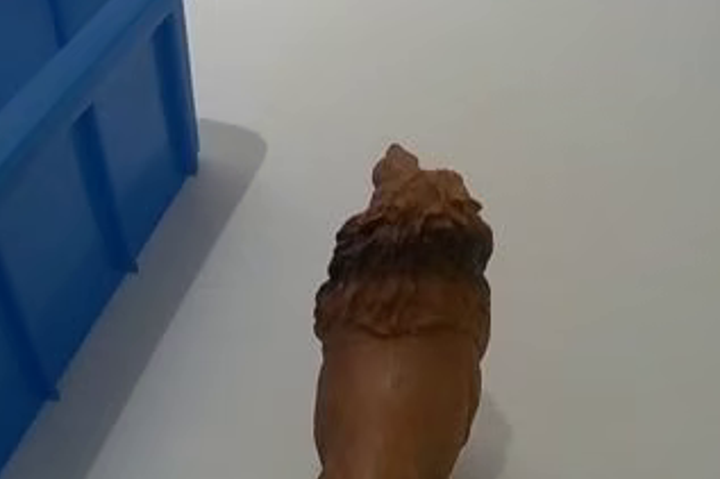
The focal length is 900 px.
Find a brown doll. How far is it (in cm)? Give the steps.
Location: (403, 303)
Opposite edges: (317, 437), (459, 451)
Span in the image = sqrt((459 - 317)**2 + (451 - 437)**2) = 143 px
Real span ~ 2.6 cm
Distance from the camera = focal length * real span / span in the image = 900 * 2.6 / 143 = 16.4 cm
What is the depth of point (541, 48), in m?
0.337
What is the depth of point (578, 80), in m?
0.321
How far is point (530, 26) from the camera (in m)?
0.348
